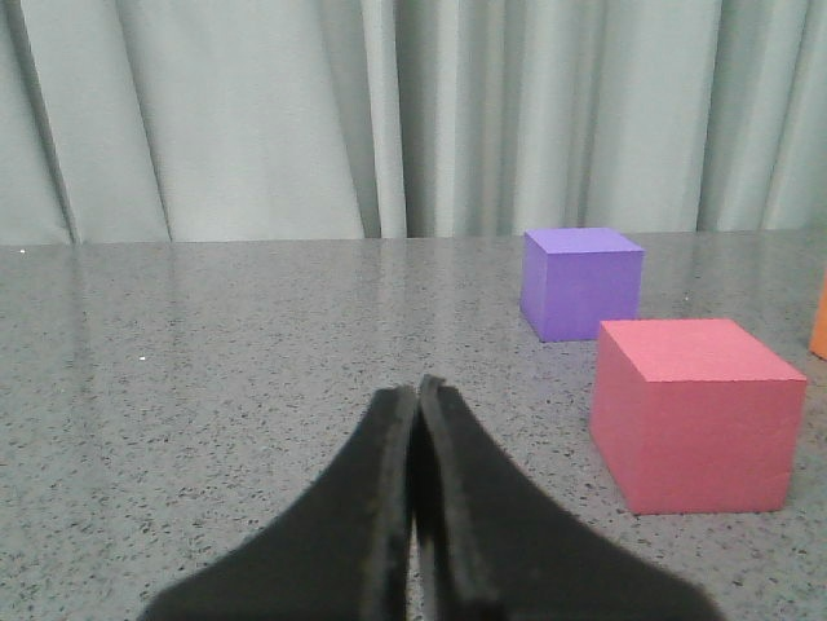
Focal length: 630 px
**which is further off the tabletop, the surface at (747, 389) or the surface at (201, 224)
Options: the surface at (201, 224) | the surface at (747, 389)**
the surface at (747, 389)

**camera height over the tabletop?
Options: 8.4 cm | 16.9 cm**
16.9 cm

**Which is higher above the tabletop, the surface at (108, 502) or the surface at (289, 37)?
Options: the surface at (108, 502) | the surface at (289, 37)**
the surface at (289, 37)

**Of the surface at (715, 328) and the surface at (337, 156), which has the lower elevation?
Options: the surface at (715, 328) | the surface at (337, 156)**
the surface at (715, 328)

